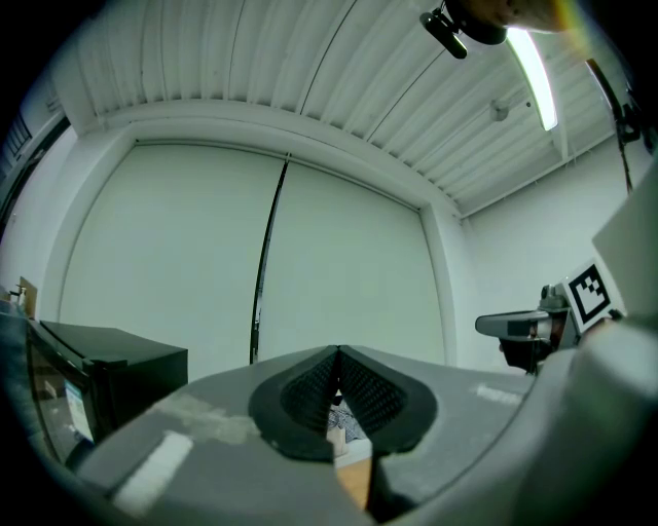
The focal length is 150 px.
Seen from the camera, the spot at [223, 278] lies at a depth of 0.8 metres.
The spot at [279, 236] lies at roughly 1.1 metres from the camera.
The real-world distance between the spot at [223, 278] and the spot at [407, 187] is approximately 2.0 metres.
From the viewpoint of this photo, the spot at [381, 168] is 1.5 metres away.
